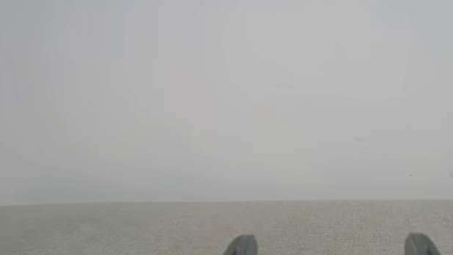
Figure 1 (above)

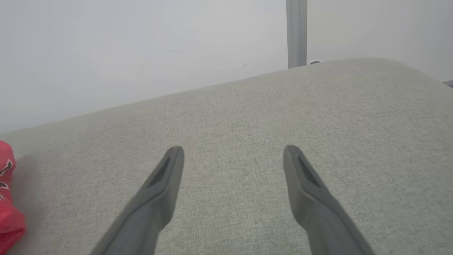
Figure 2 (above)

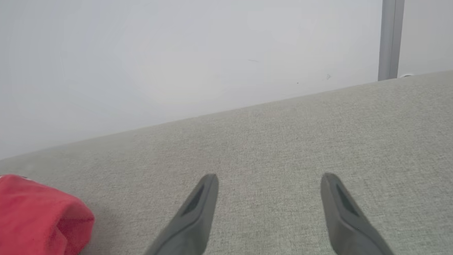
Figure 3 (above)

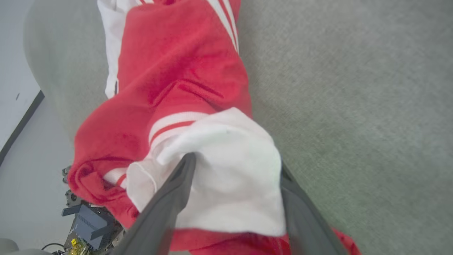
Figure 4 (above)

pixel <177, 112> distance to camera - 0.105 m
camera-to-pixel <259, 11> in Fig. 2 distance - 0.499 m
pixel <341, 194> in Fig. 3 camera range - 0.085 m
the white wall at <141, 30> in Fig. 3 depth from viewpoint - 0.495 m
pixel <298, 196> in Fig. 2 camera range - 0.085 m
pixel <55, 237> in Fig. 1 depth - 0.483 m
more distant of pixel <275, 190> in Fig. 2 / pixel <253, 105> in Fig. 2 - Pixel <253, 105> in Fig. 2
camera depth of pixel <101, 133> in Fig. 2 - 0.324 m
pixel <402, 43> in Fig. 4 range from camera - 0.130 m
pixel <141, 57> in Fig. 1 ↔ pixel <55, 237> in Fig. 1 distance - 0.286 m
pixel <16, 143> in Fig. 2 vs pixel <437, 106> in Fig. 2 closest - Pixel <437, 106> in Fig. 2
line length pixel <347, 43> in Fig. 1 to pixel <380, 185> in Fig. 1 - 0.232 m
